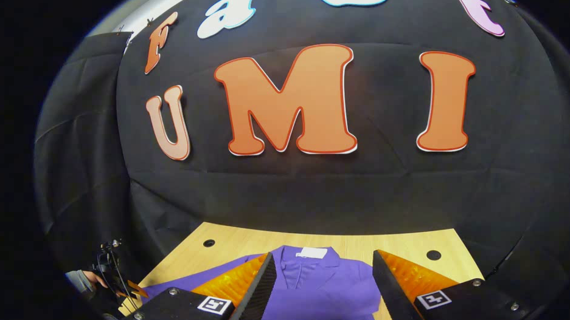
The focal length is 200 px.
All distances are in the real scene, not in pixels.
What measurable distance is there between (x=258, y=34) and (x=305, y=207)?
59.8 centimetres

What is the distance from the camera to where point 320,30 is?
0.350 m

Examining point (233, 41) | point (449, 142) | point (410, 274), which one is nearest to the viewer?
point (410, 274)

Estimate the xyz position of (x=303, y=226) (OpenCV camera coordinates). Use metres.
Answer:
(0.064, 0.279, 0.681)

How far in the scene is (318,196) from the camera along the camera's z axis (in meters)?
0.577

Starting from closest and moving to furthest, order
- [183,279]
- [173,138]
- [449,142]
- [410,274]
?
1. [410,274]
2. [449,142]
3. [183,279]
4. [173,138]

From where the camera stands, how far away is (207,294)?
0.081m

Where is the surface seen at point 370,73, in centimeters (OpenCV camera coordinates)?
(17.6, -22.0, 36.1)

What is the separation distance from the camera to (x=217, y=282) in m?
0.096

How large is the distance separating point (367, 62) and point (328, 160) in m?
0.291

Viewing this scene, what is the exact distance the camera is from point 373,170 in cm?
47.8

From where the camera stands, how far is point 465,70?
0.261 meters

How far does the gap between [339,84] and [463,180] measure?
19.11 inches

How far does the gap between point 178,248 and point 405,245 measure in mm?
903

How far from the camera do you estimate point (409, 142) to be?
40.7 centimetres

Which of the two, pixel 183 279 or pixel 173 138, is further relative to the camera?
pixel 173 138

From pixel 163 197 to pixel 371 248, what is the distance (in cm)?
92.7

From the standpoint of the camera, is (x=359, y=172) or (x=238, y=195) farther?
(x=238, y=195)

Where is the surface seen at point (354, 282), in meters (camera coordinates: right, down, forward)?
(0.181, 0.390, 0.423)

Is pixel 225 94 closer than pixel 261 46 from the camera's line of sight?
No

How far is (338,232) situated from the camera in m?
0.658

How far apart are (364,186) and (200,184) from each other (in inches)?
22.66

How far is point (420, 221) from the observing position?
53.2 cm
